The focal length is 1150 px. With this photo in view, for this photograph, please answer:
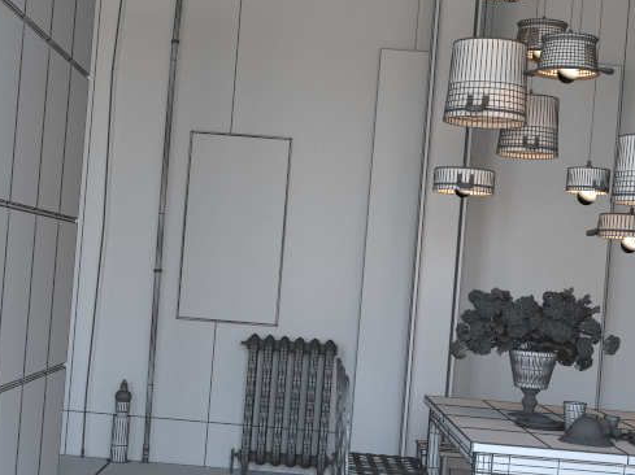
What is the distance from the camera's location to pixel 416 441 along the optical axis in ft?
22.2

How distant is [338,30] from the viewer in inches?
322

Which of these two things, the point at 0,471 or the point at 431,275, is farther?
the point at 431,275

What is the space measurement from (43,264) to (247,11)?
312 centimetres

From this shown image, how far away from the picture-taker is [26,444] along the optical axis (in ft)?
18.5

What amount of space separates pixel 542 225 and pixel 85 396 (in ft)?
11.2

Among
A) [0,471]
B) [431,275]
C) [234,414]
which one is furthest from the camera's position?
[234,414]

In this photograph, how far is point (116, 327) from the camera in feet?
26.5

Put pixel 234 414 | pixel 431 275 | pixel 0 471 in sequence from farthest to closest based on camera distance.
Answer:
pixel 234 414 → pixel 431 275 → pixel 0 471

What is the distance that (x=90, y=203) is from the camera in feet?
26.6

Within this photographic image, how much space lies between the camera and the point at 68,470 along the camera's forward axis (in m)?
7.46

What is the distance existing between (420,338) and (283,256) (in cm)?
122

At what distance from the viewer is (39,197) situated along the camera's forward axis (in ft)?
18.2

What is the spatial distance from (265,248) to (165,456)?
1.63 metres

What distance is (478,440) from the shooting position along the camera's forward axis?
15.2ft

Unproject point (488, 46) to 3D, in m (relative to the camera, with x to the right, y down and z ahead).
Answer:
(0.82, -0.92, 5.61)

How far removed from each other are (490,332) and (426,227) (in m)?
1.94

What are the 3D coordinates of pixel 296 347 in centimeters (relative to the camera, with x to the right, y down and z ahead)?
(-14, 74, 778)

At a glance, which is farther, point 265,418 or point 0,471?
point 265,418

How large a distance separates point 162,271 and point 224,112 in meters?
1.21

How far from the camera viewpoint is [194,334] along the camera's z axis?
26.5 feet

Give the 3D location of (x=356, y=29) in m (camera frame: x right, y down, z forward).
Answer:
(0.27, -1.47, 8.17)
